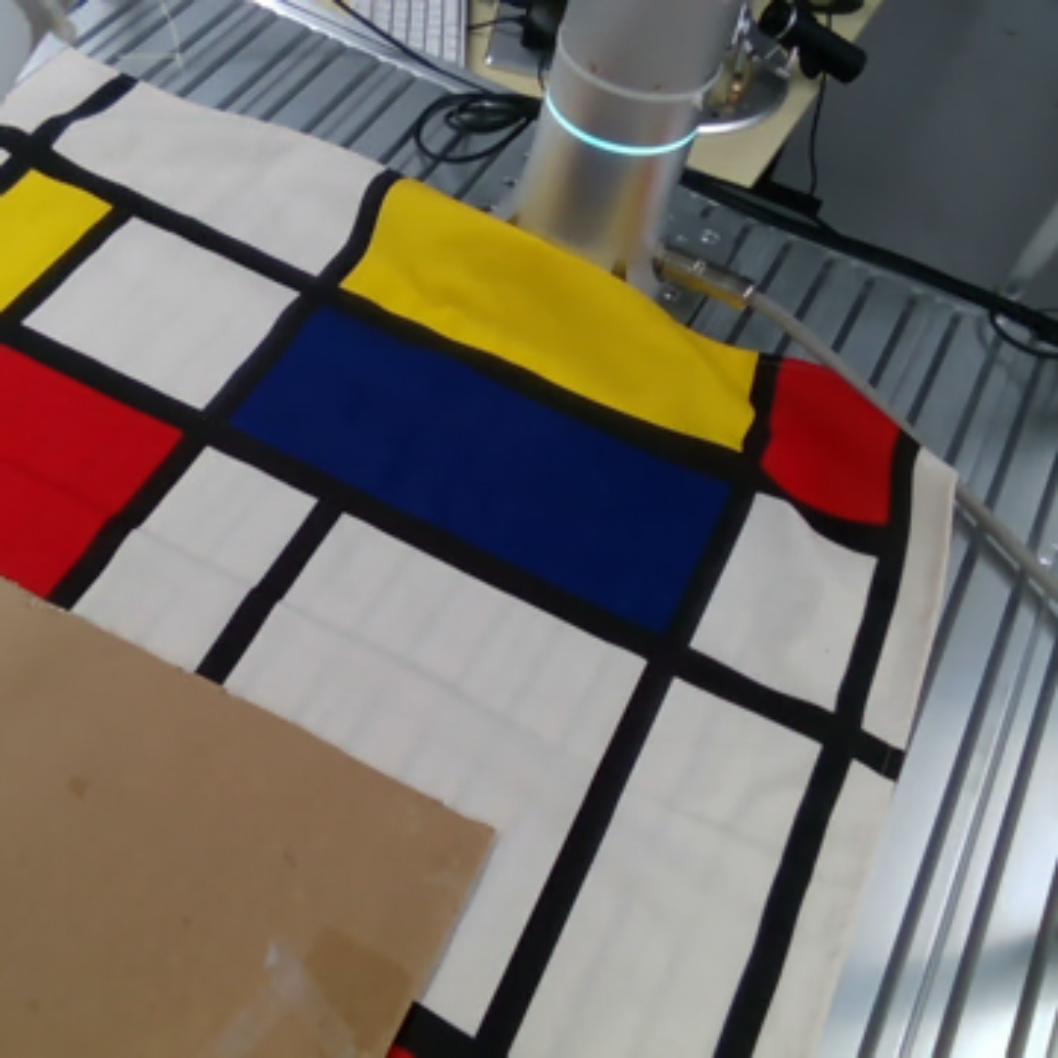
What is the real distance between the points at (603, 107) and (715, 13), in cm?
10.3
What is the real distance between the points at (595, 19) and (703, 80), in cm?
9.4
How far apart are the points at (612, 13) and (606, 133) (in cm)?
9.3
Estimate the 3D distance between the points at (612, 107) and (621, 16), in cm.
7.0
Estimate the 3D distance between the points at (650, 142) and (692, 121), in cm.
3.6
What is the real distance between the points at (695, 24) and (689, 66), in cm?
3.5
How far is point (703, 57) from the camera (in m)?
0.960
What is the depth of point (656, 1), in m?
0.920
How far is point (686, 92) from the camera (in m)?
0.980
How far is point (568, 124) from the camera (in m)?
1.025
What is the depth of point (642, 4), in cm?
92.7
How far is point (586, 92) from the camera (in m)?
0.995
